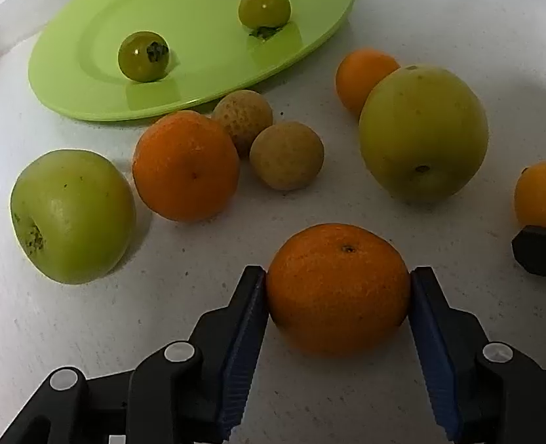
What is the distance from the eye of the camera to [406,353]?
12.4 centimetres

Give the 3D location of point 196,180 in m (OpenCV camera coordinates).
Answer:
(-0.027, -0.014, 0.139)

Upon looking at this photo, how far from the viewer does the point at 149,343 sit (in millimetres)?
138

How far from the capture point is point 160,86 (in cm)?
19.2

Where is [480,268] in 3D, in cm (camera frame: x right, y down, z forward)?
(7.6, 1.9, 13.5)

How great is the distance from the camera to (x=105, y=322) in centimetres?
14.4

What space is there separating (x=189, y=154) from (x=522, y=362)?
11.8 cm

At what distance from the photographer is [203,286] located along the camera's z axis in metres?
0.15

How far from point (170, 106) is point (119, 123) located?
0.147 feet

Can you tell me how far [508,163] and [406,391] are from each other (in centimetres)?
11.0

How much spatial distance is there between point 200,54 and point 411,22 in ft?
0.43

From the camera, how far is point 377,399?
11.8 centimetres

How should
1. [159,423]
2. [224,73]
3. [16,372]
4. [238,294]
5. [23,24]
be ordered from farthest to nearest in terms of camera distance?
[23,24] > [224,73] > [16,372] > [238,294] > [159,423]

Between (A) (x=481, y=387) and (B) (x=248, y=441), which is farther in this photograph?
(B) (x=248, y=441)

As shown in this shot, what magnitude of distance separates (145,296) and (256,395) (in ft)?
0.18

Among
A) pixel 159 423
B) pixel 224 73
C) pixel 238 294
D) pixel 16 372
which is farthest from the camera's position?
pixel 224 73

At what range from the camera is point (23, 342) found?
14.2 cm

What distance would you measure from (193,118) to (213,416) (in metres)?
0.11

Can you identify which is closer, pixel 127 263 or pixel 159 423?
pixel 159 423

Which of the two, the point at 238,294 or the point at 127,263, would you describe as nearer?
the point at 238,294

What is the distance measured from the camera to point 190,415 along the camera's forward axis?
71 mm

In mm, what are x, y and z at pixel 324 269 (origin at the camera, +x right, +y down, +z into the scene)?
(13, 13, 104)

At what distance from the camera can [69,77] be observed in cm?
20.8
